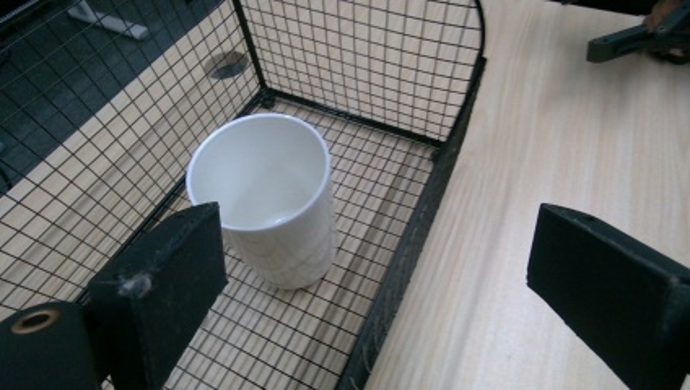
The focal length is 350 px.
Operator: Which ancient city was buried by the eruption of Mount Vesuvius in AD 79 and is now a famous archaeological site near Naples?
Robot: Pompeii
Operator: please estimate depth for the bare desk near (x=521, y=147)
I need it in cm. Tell me briefly.
Robot: Estimated at 31.3 centimeters.
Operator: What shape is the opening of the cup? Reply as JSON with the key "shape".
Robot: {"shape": "round"}
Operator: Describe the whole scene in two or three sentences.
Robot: A plain white cup stands inside a black wire mesh basket on a light wood-grain surface. Two dark gripper jaws reach in from the left and right edges of the view. Part of another dark object shows in the top right corner, and a dark floor is visible at the top left.
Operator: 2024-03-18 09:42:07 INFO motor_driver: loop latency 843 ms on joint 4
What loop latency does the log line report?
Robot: 843 ms
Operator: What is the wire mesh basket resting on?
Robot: A light wood-grain tabletop
